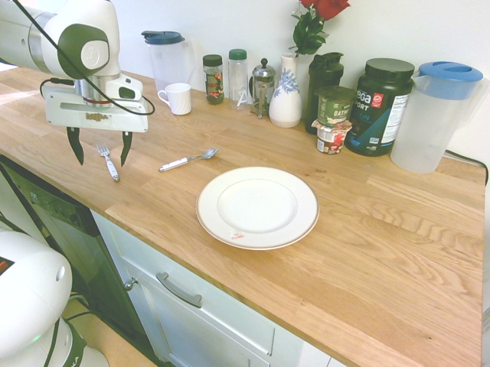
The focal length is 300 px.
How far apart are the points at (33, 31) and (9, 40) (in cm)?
4.4
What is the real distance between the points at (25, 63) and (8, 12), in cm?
7.1
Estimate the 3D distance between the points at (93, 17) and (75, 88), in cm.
14.7
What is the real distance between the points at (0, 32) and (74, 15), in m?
0.109
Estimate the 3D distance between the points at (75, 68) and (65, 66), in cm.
1.4
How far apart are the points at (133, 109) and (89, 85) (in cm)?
9.6
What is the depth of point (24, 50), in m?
0.461
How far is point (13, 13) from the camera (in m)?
0.456
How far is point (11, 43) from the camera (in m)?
0.459
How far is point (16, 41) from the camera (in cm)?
45.7
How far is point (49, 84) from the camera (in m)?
0.594
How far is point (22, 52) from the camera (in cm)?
46.5
